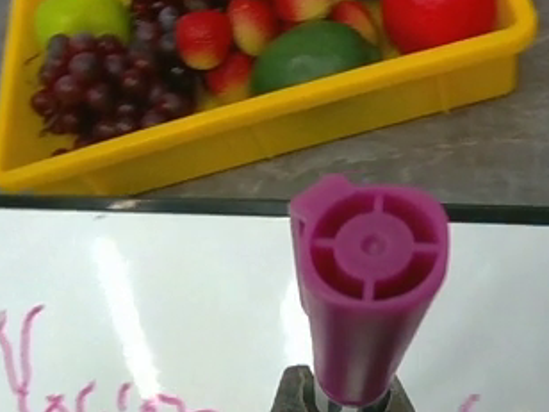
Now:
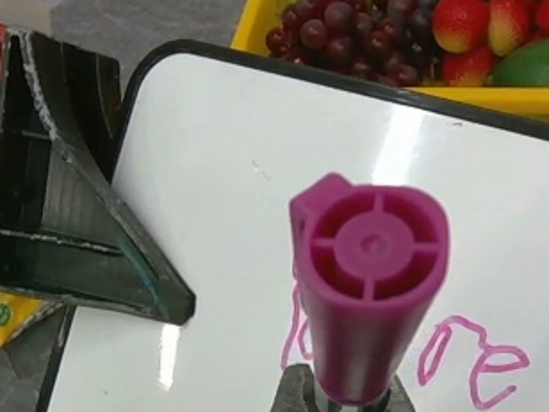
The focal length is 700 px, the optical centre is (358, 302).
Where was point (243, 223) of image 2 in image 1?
out of view
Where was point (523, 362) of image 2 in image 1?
out of view
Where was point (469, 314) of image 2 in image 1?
[164, 390]
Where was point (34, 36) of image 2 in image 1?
out of view
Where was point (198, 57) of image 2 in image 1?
out of view
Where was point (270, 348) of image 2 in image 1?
out of view
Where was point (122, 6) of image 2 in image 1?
out of view
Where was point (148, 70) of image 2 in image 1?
out of view
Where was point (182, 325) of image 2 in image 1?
out of view
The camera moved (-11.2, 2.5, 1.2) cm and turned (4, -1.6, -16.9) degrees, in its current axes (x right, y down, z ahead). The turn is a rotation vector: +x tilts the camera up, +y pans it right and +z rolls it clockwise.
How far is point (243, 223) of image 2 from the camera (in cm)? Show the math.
Match in image 1: out of view, so can't triangulate
Estimated depth ≈ 27.5 cm
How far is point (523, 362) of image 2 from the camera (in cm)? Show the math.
Match in image 1: out of view, so can't triangulate
Estimated depth ≈ 23.7 cm
